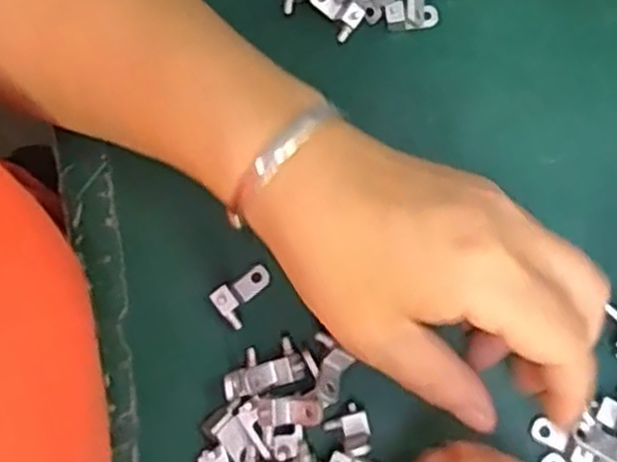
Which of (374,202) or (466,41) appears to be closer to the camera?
(374,202)

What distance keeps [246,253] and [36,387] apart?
99mm

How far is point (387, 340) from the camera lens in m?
0.237

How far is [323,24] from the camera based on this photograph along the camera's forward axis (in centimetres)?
30.8

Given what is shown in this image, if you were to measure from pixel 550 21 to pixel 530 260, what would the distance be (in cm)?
13.0

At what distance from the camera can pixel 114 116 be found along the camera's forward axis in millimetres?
266

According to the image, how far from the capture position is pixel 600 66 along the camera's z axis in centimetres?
29.4

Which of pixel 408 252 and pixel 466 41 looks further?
pixel 466 41

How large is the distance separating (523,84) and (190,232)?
0.506 ft

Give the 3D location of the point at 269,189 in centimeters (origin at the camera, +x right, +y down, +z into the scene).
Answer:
(-1.2, -1.4, 23.5)

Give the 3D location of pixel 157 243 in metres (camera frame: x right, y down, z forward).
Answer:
(-0.061, 0.004, 0.311)

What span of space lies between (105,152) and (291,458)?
147 mm

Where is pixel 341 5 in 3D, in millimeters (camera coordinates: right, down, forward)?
(14, -98, 304)

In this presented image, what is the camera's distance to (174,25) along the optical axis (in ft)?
0.848

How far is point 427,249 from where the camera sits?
0.216m

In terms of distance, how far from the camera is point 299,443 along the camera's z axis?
0.937 ft

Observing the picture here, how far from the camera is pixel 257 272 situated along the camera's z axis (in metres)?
0.303

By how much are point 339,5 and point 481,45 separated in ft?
0.212

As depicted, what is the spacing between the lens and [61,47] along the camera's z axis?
0.837 ft
